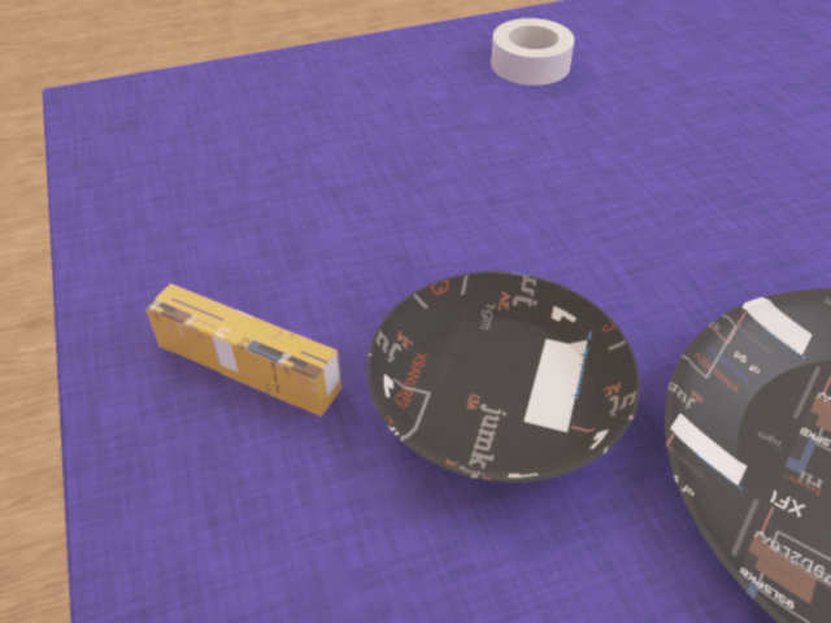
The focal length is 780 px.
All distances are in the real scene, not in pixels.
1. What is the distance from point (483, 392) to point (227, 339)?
10 cm
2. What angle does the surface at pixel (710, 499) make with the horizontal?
25 deg
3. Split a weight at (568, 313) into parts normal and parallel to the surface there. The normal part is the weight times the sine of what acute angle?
41 deg
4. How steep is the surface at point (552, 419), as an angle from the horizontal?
0 deg
